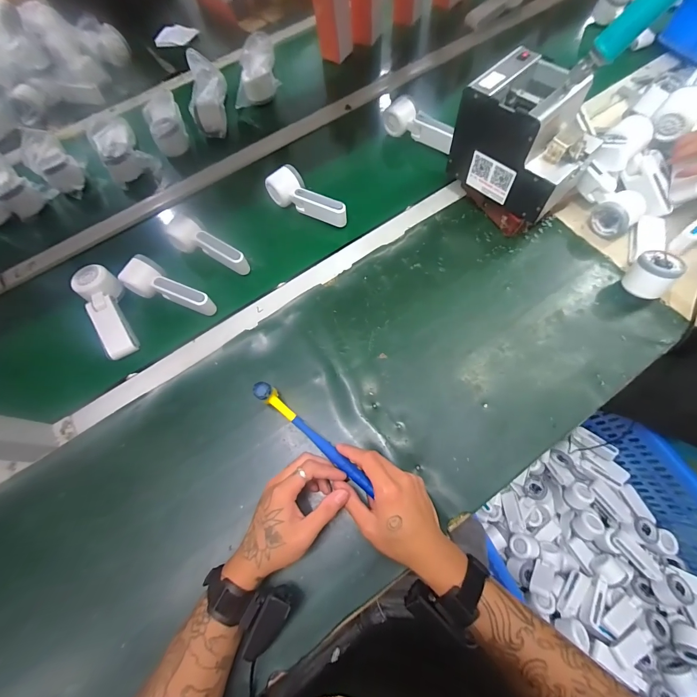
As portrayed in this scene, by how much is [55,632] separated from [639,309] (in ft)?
2.999

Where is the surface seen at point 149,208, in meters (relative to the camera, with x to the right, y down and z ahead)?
(-0.373, -0.264, 0.631)

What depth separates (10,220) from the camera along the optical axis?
0.596 metres

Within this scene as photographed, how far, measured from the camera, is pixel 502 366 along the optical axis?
492 mm

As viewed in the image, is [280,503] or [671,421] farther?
[671,421]

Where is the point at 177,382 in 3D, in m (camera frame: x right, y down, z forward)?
(-0.253, 0.050, 0.497)

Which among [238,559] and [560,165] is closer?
[238,559]

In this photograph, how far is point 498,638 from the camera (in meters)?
0.332

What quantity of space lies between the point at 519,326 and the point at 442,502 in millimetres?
286

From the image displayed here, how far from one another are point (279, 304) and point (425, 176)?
42.4cm

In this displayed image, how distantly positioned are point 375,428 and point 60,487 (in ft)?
1.433

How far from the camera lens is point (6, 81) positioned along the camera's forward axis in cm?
63.0

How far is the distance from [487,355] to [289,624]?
16.94 inches

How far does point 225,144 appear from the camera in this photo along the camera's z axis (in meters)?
0.772

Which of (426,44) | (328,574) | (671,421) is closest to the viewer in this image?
(328,574)

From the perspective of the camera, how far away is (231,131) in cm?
77.0

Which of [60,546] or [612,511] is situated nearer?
[60,546]

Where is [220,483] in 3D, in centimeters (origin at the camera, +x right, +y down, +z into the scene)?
(-17.2, 18.1, 45.2)

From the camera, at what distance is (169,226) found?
0.534 m

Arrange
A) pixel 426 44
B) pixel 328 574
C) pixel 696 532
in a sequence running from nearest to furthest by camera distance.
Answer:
pixel 328 574 → pixel 696 532 → pixel 426 44

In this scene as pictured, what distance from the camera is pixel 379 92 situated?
0.754 m

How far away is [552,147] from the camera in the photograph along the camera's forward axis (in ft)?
1.560

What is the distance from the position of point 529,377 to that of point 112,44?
110.8 cm
